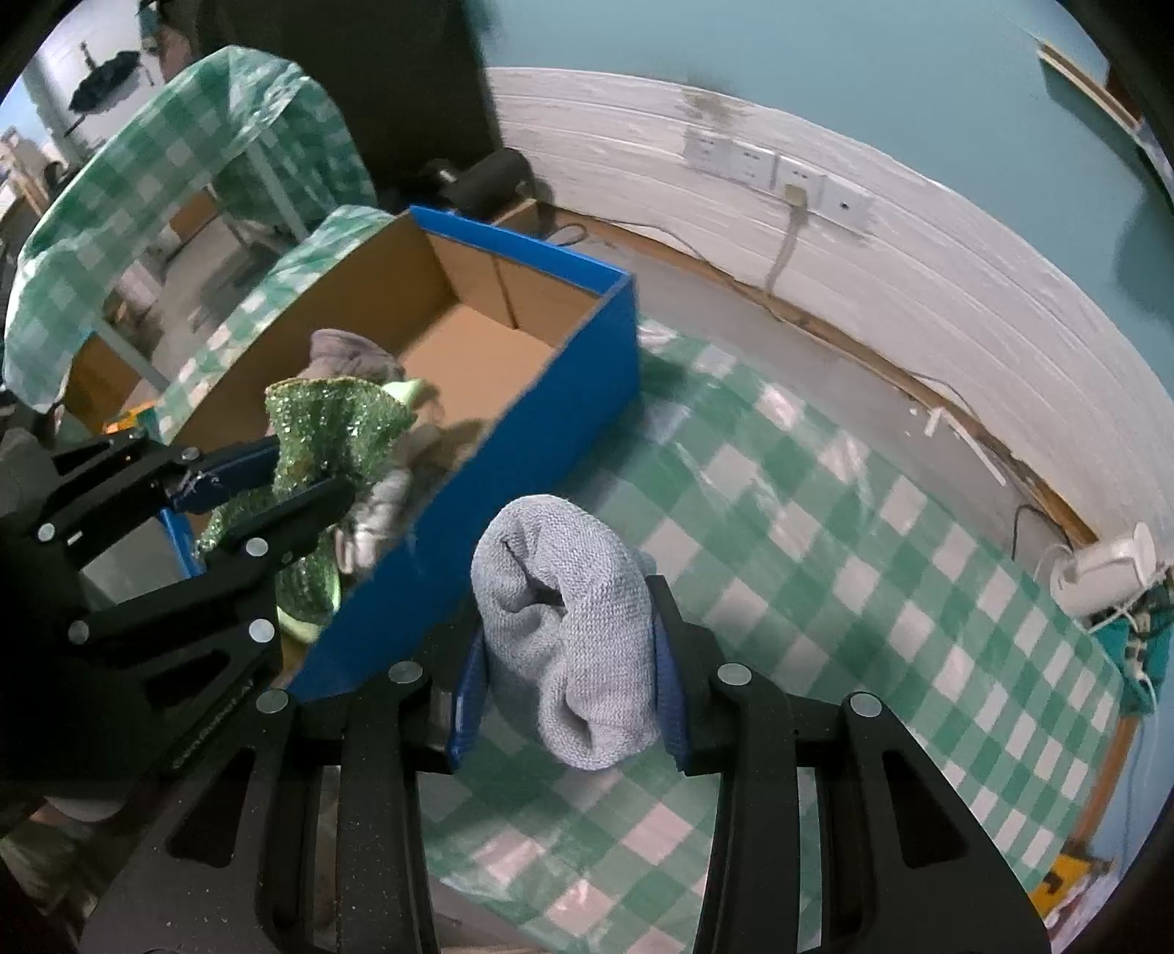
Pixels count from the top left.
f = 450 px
the rolled grey sock located at (x=579, y=616) how wide
Use cm.
Around 3.6 cm.
What distance separates the cloth located at (x=330, y=434) from the camera (cm)?
Around 13.8 cm.
Of the rolled grey sock located at (x=579, y=616) and the green checked table located at (x=880, y=587), which sits deeper in the scene?
The green checked table.
What is the Euclidean distance between the cloth located at (x=330, y=434) and the rolled grey sock located at (x=579, y=616) (cm)?
Around 10.5 cm.
